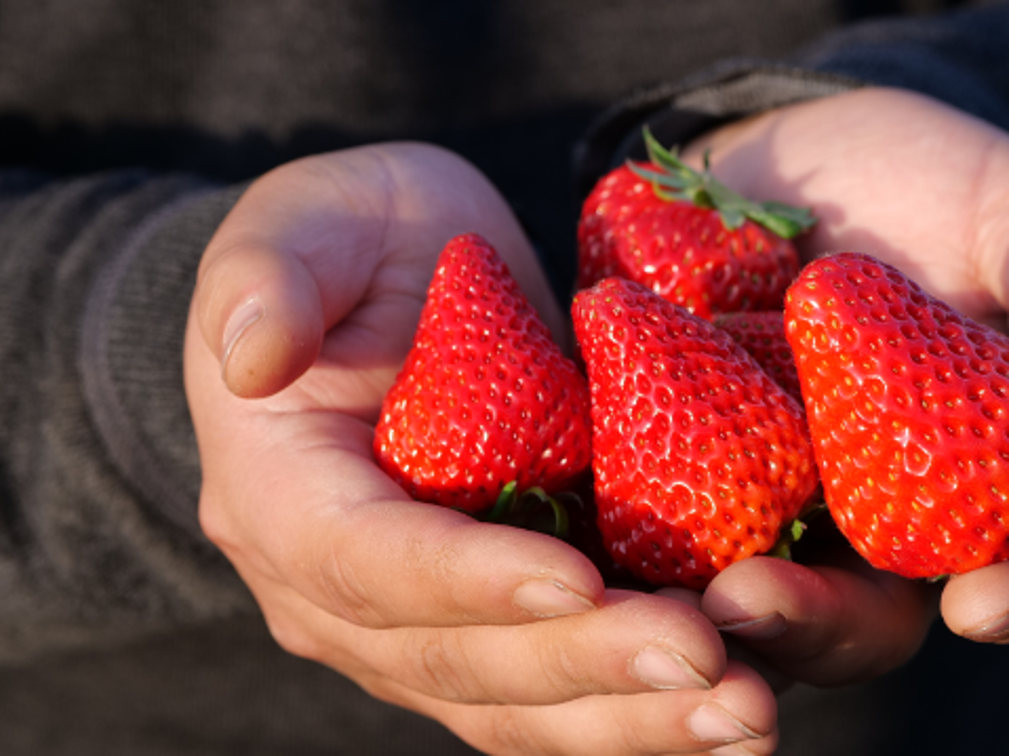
Operator: What distance is there between the ribbed sleeve cuff @ (150,352) and the red strawberry @ (919,420)? Measure in inches.
Robot: 5.7 inches.
Operator: Roughly how long would you say the green strawberry calyx @ (717,192) is? Measure in inches.
Robot: 1.6 inches.
Operator: Of the green strawberry calyx @ (717,192) and the red strawberry @ (919,420), which has the smaller depth?
Robot: The red strawberry.
